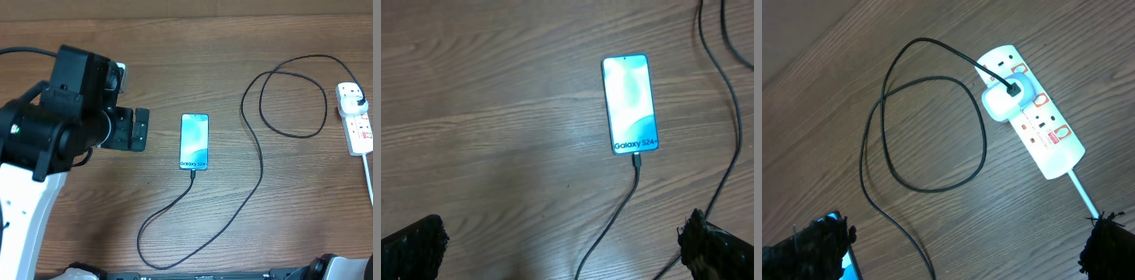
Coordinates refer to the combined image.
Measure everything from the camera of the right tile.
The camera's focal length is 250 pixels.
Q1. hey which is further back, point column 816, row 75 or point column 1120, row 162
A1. The more distant is point column 816, row 75.

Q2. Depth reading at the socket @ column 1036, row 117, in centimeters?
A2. Approximately 34.2 cm.

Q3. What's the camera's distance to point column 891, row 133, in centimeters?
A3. About 46.3 cm.

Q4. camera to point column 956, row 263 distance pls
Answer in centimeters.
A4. I'd say 40.5 cm.

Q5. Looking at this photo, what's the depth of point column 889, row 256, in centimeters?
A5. Roughly 45.3 cm.

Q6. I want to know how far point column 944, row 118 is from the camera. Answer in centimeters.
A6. It's about 42.5 cm away.

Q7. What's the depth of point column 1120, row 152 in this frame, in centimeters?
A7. Approximately 32.1 cm.

